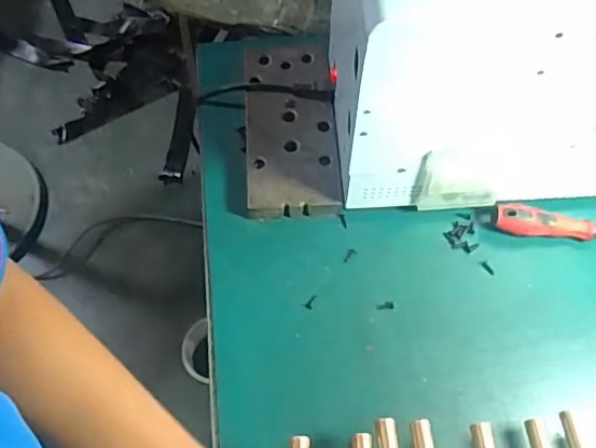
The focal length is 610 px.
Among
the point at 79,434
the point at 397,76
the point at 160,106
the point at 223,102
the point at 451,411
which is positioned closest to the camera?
the point at 79,434

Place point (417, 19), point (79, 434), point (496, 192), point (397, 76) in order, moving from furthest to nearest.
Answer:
point (496, 192) > point (397, 76) > point (417, 19) > point (79, 434)

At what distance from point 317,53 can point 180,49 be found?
124.5cm

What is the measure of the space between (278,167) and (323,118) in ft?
0.267

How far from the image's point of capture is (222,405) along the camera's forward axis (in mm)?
591

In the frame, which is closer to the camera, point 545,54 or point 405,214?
point 545,54

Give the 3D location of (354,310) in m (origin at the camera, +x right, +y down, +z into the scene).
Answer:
(0.056, 0.086, 0.630)

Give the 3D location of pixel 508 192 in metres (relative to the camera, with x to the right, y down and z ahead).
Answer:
(0.223, -0.034, 0.655)

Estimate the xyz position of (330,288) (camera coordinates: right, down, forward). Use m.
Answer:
(0.033, 0.066, 0.639)

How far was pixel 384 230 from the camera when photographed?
2.199 feet

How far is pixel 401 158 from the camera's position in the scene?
1.899ft

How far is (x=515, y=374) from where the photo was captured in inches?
23.87

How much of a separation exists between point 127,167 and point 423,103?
136.1 cm

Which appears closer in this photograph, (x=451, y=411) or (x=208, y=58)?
(x=451, y=411)

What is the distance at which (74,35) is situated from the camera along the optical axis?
2057 mm

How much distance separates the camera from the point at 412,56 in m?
0.461

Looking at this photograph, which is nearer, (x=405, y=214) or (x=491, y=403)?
(x=491, y=403)

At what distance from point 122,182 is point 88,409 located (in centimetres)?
139.1

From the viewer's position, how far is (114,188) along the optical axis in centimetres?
169.0

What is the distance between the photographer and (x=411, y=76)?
480 mm

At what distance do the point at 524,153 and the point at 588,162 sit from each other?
77 mm

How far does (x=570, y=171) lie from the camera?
2.041 feet
